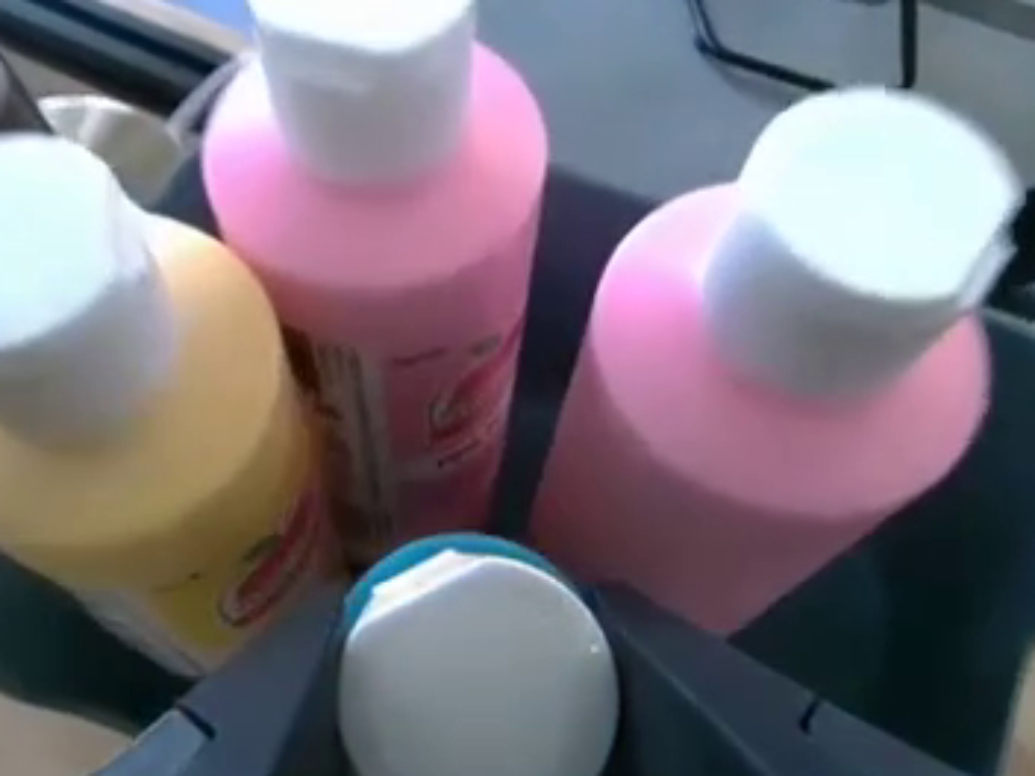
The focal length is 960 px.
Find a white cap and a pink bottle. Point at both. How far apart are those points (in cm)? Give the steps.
White cap: pixel (860, 251), depth ≈ 9.5 cm
Pink bottle: pixel (774, 404), depth ≈ 11.1 cm
Gap across the image ≈ 1.5 cm
Depth gap = 11.1 - 9.5 = 1.6 cm
Straight-line distance = √(gap across the image² + depth gap²) = √(1.5² + 1.6²) = 2.2 cm
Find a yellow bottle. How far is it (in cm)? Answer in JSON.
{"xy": [104, 418], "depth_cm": 10.7}
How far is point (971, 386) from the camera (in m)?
0.115
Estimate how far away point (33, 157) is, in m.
0.101
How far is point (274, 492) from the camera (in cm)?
13.4
